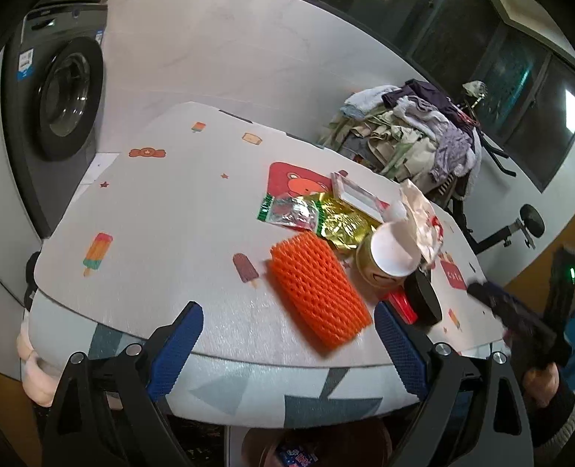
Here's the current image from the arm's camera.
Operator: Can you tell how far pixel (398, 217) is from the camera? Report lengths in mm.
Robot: Around 355 millimeters.
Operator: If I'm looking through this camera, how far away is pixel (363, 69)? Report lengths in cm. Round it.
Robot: Maybe 94 centimeters.
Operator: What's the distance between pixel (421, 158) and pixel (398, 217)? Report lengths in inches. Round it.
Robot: About 25 inches, straight-line.
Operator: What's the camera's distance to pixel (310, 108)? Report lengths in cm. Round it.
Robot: That's 108 centimeters.
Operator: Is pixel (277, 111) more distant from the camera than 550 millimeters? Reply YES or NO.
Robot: YES
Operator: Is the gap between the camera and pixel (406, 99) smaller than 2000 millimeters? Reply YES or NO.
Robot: YES
